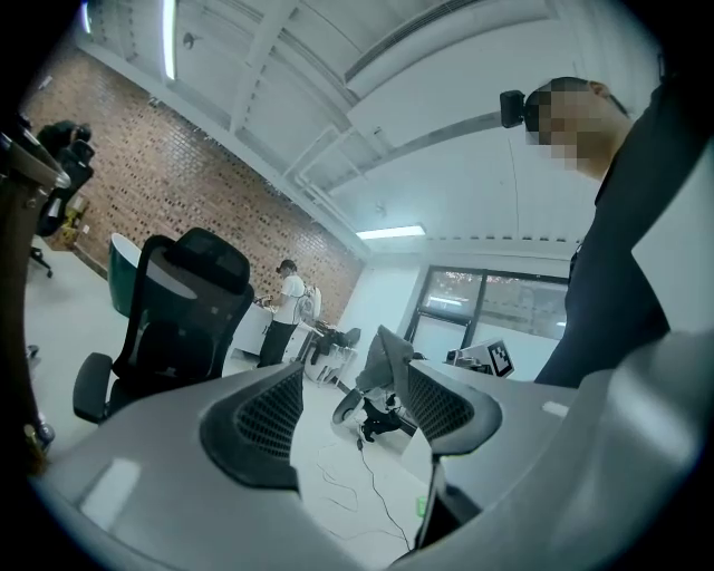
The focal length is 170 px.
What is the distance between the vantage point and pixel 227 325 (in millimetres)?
658

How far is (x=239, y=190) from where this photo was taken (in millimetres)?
2032

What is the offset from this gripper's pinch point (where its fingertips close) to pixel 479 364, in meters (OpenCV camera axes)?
(0.177, 0.071, 0.099)

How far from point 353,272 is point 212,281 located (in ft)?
10.318

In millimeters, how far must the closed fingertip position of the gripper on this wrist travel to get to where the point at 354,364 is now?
2981

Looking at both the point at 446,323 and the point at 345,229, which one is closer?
the point at 446,323

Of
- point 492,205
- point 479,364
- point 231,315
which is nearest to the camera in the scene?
point 479,364

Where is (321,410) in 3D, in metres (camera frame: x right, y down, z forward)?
(-0.436, 1.587, 1.765)

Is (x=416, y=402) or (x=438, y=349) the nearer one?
(x=416, y=402)

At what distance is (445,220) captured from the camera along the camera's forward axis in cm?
222.3

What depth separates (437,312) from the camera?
2559mm

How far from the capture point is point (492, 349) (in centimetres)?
21.3

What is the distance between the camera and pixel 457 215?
2028mm

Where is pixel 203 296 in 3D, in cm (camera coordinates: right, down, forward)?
(-64.3, 5.7, 56.3)

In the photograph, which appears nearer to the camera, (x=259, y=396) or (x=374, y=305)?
(x=259, y=396)

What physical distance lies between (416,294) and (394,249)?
42.31 inches

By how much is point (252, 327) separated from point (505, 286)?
144.20 inches

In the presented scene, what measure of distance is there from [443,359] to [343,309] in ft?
7.098

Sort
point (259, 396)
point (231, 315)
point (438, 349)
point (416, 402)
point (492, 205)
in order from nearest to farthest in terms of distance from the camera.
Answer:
point (259, 396) < point (416, 402) < point (231, 315) < point (492, 205) < point (438, 349)

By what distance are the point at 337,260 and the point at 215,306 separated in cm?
283.6

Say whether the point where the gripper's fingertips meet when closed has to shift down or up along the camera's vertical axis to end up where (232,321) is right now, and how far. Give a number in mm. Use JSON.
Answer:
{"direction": "down", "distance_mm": 132}

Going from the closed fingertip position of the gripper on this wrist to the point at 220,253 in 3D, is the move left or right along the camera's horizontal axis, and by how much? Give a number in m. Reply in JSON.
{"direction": "left", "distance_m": 0.573}

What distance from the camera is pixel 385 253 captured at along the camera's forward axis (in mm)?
3595

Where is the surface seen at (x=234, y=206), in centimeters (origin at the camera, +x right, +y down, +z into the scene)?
(-179.3, -111.3, 203.5)

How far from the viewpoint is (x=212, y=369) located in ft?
1.900

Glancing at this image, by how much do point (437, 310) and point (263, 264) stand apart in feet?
9.439

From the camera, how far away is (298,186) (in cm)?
254.0
